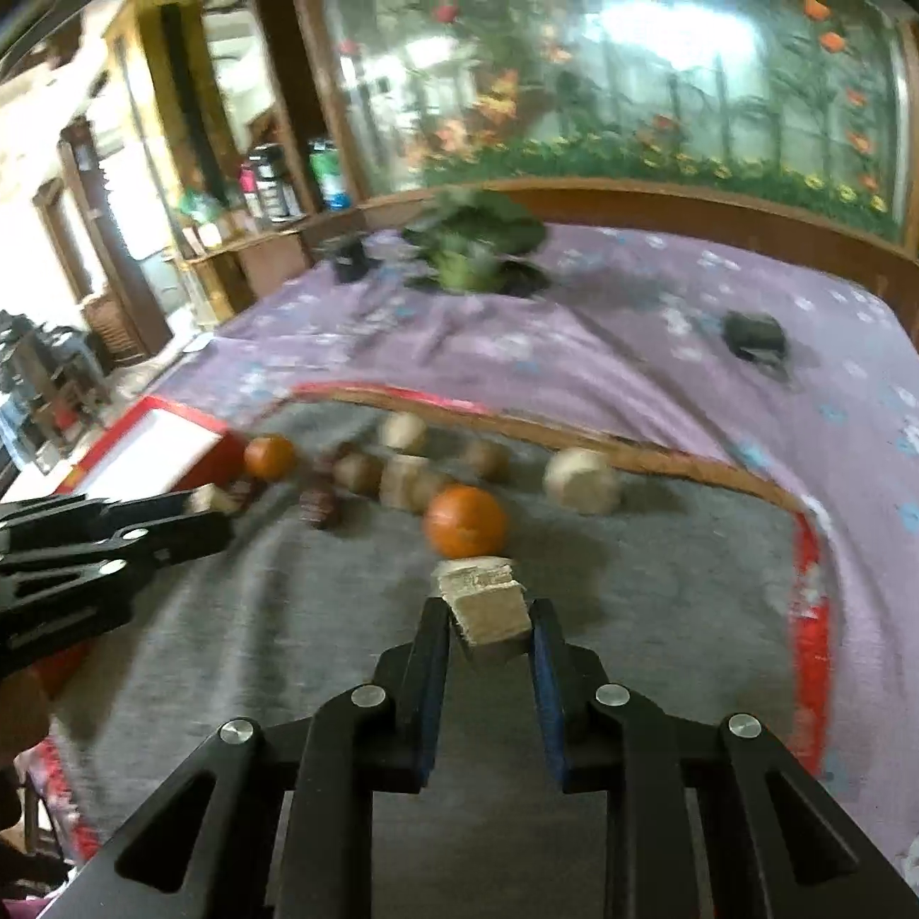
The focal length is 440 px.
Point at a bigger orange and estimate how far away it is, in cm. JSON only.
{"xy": [466, 522], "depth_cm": 18.5}
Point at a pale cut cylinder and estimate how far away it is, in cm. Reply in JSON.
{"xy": [580, 480], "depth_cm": 19.9}
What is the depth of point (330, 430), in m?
0.29
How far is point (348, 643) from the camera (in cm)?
18.6
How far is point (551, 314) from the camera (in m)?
0.34
